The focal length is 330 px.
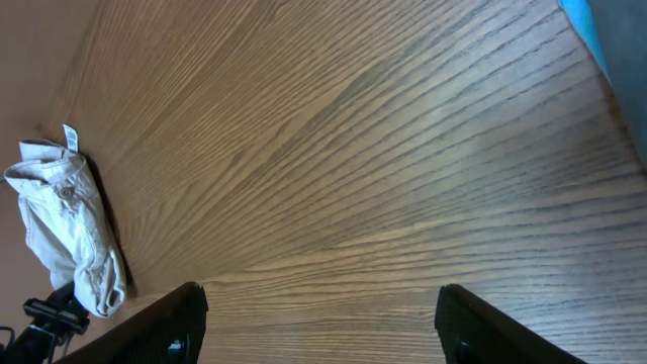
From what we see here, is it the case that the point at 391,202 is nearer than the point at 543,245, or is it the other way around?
the point at 543,245

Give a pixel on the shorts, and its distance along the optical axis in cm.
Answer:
(66, 233), 55.0 cm

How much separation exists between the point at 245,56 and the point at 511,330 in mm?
296

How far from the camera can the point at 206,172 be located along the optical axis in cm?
37.8

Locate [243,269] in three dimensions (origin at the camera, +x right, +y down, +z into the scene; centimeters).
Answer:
(-9.2, 10.5, 38.8)

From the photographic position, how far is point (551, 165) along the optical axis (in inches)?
7.57

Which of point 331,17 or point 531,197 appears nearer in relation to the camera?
point 531,197

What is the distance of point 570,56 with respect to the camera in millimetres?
174

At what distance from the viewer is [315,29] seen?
0.832 ft

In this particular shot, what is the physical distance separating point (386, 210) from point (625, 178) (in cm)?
14.3

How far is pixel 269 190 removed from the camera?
0.329m

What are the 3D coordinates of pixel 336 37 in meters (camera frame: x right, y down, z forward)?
(0.012, -0.107, 0.246)

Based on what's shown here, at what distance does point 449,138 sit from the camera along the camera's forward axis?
221 mm

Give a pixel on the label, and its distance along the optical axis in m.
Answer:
[70, 135], 0.551 m

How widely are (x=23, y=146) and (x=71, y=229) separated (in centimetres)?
15.7

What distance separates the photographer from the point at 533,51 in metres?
0.183

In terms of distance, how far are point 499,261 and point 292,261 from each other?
0.627 ft

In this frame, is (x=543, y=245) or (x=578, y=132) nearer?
(x=578, y=132)

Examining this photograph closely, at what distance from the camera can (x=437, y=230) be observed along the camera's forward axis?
0.795 ft
